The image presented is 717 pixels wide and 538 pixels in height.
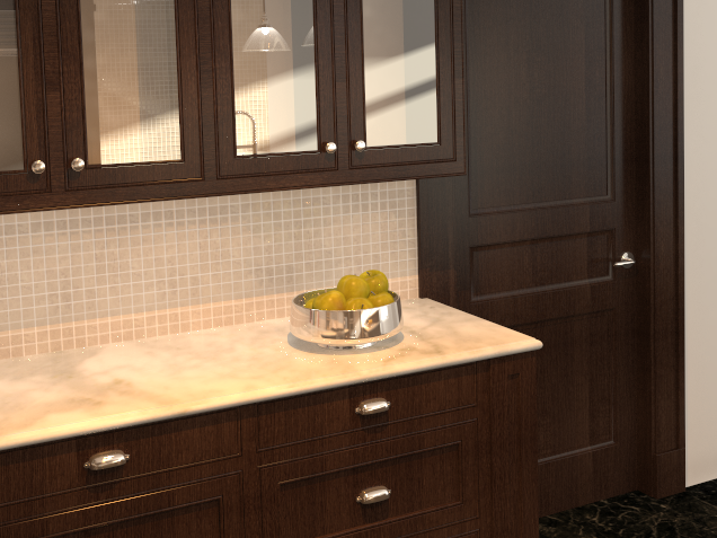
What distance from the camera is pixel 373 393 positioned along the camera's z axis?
8.48 ft

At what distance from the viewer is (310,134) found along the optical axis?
2724 mm

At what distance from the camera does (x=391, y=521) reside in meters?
2.67

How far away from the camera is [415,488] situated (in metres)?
2.70

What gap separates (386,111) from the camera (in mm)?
2817

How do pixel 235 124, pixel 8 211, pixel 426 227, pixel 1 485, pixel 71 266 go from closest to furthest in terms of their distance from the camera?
1. pixel 1 485
2. pixel 8 211
3. pixel 235 124
4. pixel 71 266
5. pixel 426 227

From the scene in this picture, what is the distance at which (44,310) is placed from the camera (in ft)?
9.12

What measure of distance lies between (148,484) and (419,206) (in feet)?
4.29

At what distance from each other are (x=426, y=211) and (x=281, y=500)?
3.67ft

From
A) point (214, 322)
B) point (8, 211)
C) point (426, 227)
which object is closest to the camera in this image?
point (8, 211)

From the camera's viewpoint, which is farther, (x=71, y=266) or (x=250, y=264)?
(x=250, y=264)

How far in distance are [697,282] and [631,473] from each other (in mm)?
782

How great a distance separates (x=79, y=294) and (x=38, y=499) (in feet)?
2.33

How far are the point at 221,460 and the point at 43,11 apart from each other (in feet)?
3.79

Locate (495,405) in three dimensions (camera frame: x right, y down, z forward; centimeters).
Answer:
(37, 37, 276)

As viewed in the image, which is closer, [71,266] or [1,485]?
[1,485]

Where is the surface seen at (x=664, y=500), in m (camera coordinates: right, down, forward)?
(1.17, 0.87, 3.90)

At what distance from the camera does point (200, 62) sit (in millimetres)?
2549

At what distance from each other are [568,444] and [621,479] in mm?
301

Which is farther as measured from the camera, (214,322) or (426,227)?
(426,227)

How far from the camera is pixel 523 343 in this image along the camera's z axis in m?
2.76

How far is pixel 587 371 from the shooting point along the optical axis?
3.81m

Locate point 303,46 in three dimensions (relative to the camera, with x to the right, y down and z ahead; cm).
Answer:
(-15, -61, 267)
